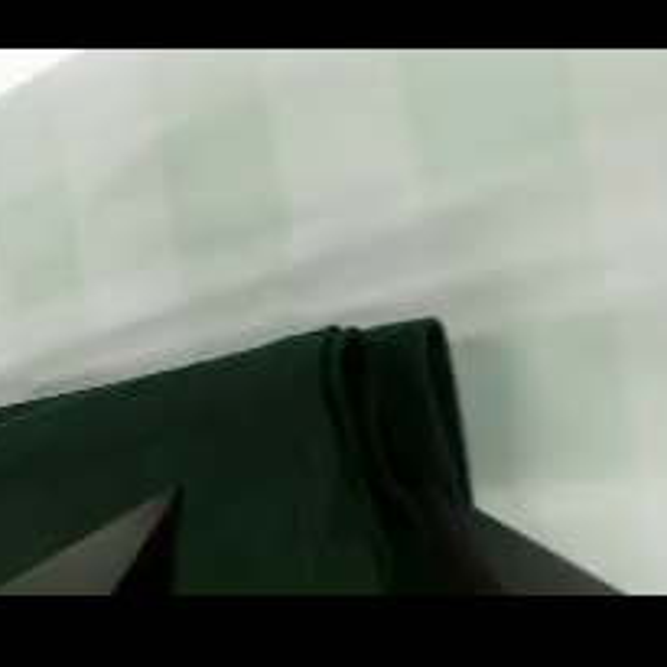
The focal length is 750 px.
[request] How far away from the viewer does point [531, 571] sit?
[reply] 14.2 centimetres
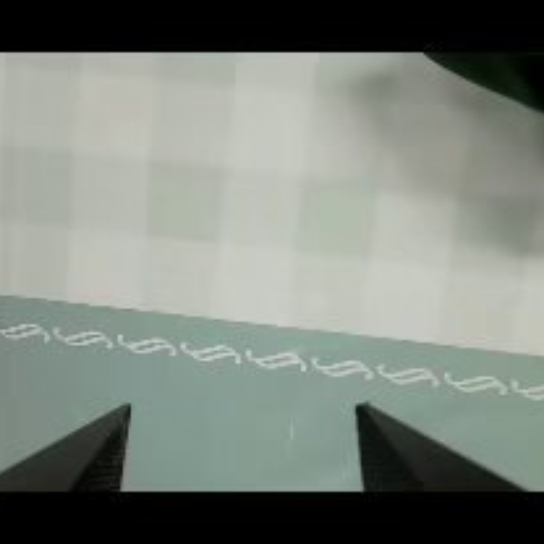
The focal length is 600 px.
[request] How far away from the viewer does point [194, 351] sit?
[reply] 32.6 centimetres
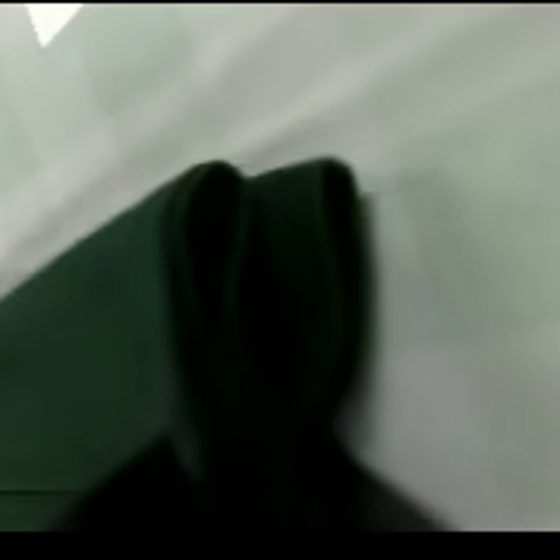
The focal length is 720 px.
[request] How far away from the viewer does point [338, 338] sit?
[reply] 13.9 centimetres
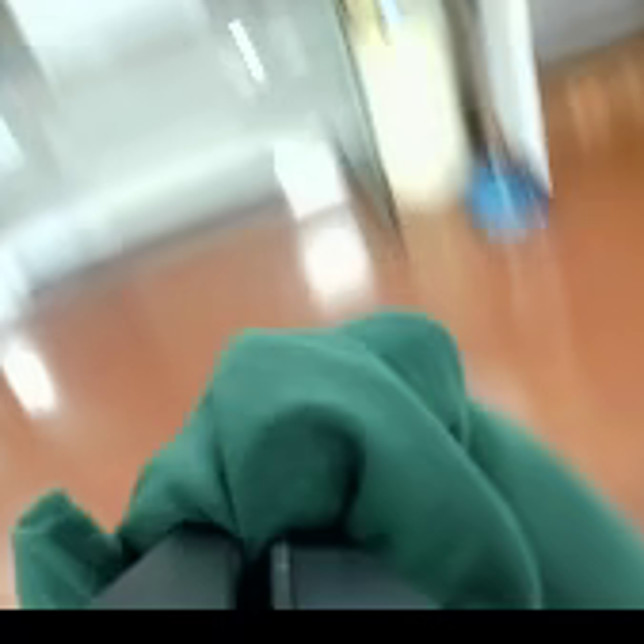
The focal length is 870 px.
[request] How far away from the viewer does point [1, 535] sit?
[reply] 73.2 centimetres
